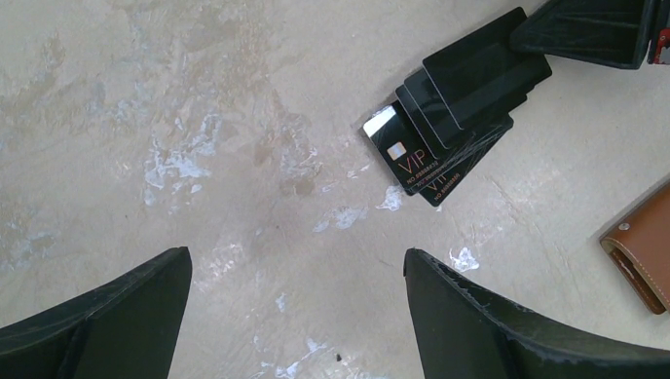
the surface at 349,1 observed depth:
29.5 cm
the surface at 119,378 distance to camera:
9.2 cm
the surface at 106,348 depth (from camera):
8.6 cm
